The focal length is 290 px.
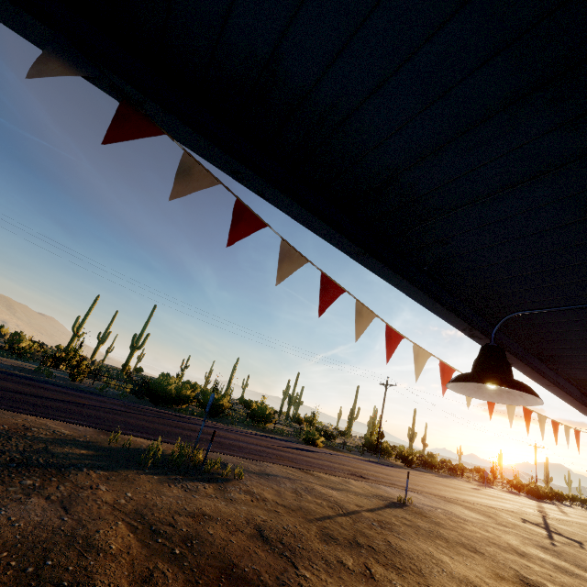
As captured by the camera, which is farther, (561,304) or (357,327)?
(561,304)

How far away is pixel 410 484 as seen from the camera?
1633 cm

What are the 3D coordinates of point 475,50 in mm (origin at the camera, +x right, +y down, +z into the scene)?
(1025, -1366, 1652)

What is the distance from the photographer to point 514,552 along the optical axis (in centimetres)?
909

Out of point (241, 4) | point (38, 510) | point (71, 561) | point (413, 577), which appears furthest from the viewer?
point (413, 577)

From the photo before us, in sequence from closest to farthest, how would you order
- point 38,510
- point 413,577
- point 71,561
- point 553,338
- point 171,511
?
point 71,561
point 38,510
point 553,338
point 171,511
point 413,577

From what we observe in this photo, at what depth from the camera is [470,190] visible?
2480 millimetres

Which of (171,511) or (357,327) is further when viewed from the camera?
(171,511)

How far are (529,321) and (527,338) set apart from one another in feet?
2.27

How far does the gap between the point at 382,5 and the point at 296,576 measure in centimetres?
620

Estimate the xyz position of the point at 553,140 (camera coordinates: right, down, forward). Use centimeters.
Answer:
(173, -102, 196)

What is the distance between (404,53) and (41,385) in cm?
1672

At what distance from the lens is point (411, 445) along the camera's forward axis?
4819 cm

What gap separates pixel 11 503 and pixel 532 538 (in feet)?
56.5

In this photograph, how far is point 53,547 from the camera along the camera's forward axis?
3.30m

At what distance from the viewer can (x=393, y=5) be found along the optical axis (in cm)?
158

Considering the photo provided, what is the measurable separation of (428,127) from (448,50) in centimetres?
48

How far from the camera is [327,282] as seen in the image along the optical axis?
2.81 meters

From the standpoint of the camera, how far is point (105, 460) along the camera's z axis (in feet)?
20.5

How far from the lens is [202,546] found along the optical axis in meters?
4.23

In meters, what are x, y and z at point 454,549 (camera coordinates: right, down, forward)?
(4.21, 6.70, 7.67)

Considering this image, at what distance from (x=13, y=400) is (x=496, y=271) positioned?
12.2 metres

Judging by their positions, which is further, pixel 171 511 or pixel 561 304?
pixel 171 511
